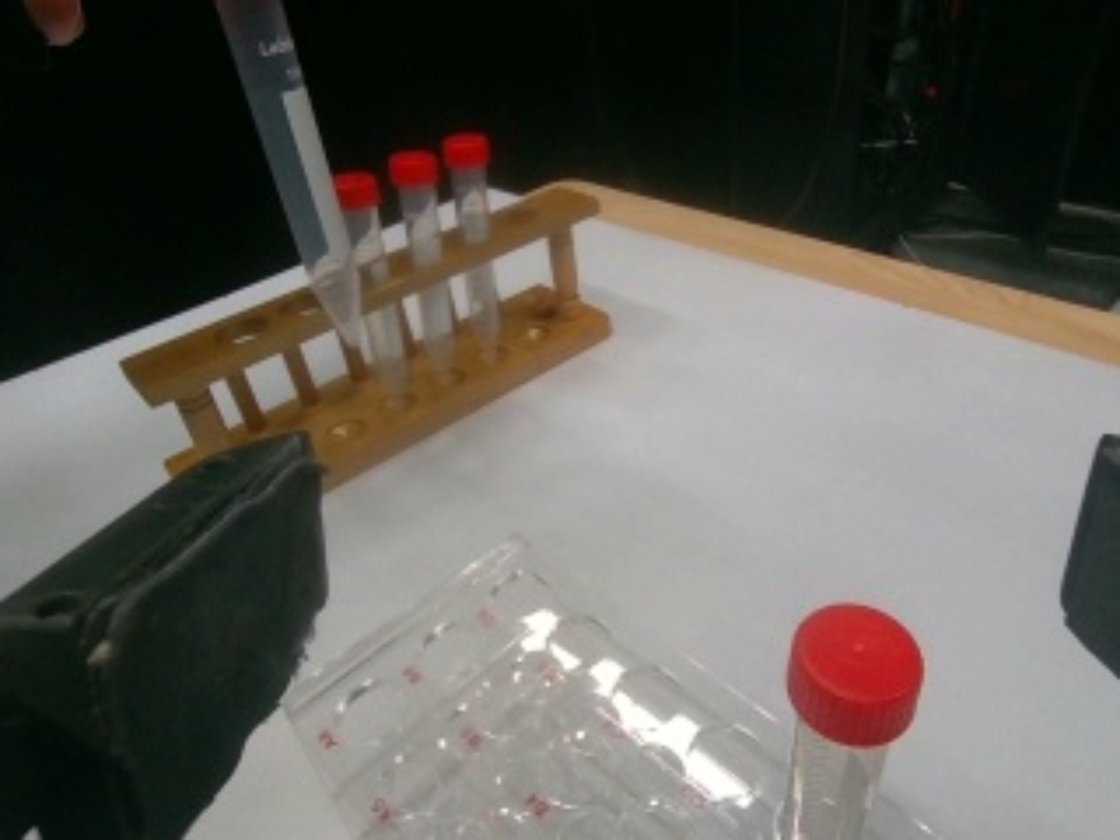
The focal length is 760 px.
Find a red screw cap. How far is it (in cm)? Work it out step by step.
Position in the image: (855, 673)
Endpoints: (838, 739), (870, 610)
Size in the image = sqrt((870 - 838)**2 + (739 - 610)**2) = 133 px
True size ~ 2.2 cm
Distance from the camera = focal length * true size / size in the image = 760 * 2.2 / 133 = 12.6 cm
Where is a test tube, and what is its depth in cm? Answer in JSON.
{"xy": [463, 148], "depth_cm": 35.6}
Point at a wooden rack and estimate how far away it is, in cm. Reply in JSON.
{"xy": [365, 428], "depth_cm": 38.0}
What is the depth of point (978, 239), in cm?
192.8
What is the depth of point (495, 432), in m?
0.39
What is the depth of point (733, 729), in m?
0.18
